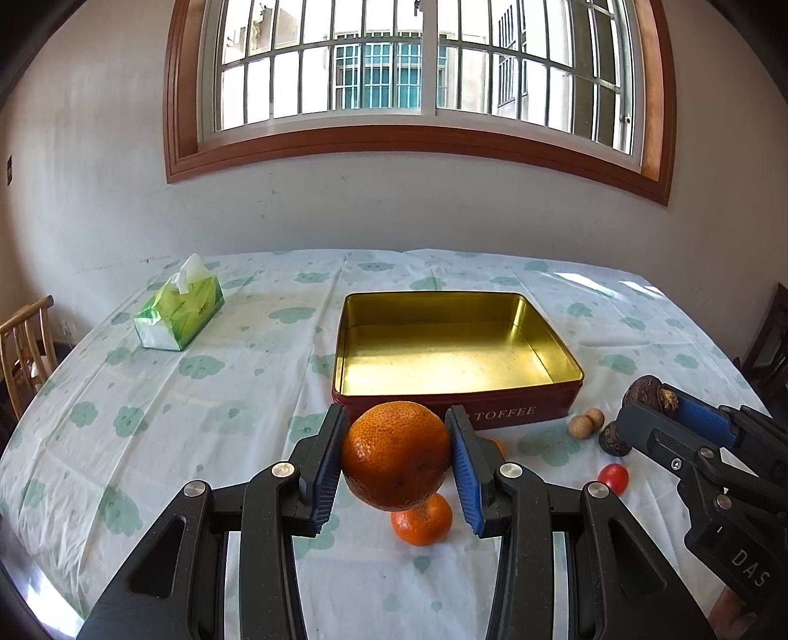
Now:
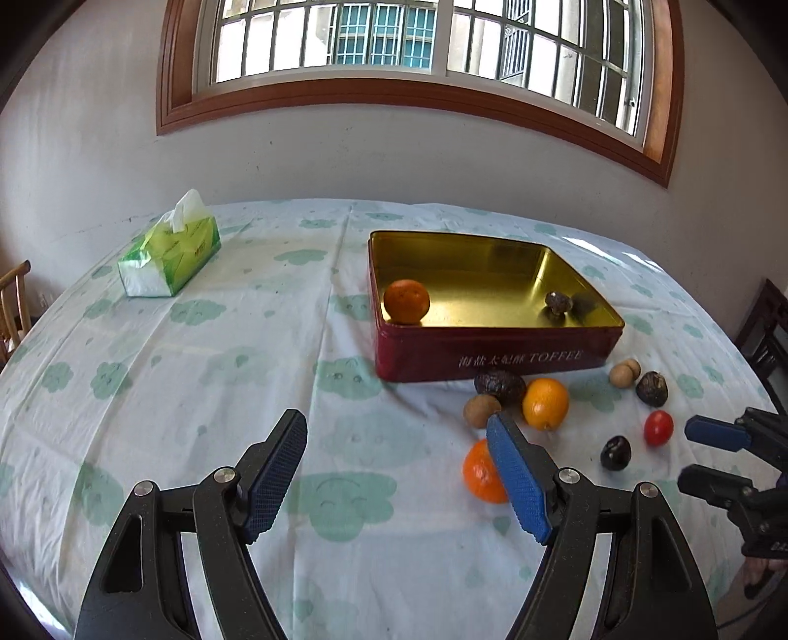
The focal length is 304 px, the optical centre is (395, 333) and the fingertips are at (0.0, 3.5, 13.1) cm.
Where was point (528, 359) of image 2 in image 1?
[475, 417]
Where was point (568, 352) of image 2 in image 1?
[518, 409]
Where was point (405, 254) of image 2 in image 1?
[380, 312]
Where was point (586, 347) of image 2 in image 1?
[545, 400]
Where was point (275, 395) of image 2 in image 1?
[256, 443]
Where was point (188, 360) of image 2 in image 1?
[192, 409]
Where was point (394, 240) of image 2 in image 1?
[369, 301]
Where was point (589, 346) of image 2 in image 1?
[550, 398]
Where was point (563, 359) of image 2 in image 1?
[514, 415]
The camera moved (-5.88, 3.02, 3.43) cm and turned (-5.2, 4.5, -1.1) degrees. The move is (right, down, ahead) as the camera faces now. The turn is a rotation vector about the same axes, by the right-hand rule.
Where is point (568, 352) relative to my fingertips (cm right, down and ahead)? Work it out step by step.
In image 1: (518, 409)
Lens distortion: too large to triangulate
Estimated depth ≈ 22.8 cm
Right of the camera ≈ 14.7 cm
Down from the camera ≈ 1.6 cm
From the fingertips = (right, down, depth) − fingertips = (14.7, 1.6, 22.8) − (0.0, 3.5, 13.1) = (14.7, -1.9, 9.7) cm
Would closing now pinch that exact spot? no
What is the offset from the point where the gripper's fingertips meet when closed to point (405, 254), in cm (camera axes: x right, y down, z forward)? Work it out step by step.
In image 1: (380, 312)
Lens distortion: small
Without the rotation = (380, 312) rotated by (5.2, -4.5, 1.1) degrees = (356, 283)
Disparity in x = 356 − 405 = -49 px
Pixels from centre = 356 − 395 = -39 px
Depth = (focal length × move right − pixels from centre × move ahead) ÷ disparity = (304 × (-5.88) − (-39) × 3.43) ÷ (-49) = (-1787.52 − (-133.77)) ÷ (-49) = -1653.75 ÷ (-49) = 33.8 cm
Right of the camera ≈ 1.1 cm
Down from the camera ≈ -9.1 cm
From the fingertips = (right, down, depth) − fingertips = (1.1, -9.1, 33.8) − (0.0, 3.5, 13.1) = (1.1, -12.6, 20.7) cm
Would closing now pinch that exact spot? no
